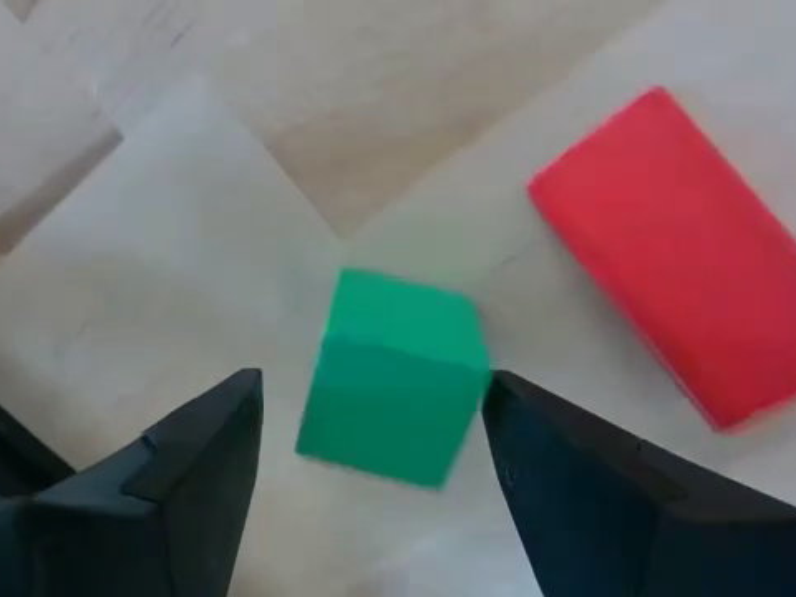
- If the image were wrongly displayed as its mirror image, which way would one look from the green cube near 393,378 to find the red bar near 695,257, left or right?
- left
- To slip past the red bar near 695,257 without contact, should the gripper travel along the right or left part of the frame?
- left
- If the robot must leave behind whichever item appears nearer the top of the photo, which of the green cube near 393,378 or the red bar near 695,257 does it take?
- the green cube
